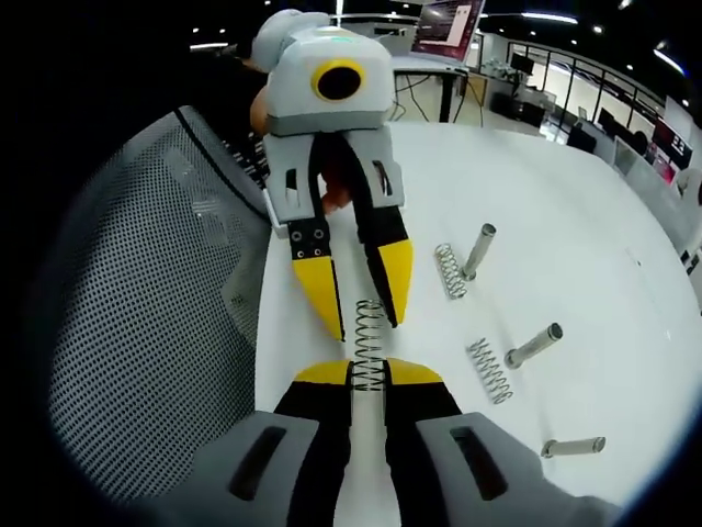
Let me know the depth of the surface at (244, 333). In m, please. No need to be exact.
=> 0.19 m.
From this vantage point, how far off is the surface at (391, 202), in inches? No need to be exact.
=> 5 in.
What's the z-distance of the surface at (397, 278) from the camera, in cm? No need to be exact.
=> 13 cm.
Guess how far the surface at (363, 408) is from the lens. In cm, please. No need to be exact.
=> 13 cm.
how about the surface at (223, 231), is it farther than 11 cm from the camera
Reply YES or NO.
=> YES.
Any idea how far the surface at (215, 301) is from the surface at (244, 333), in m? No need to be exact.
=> 0.04 m.
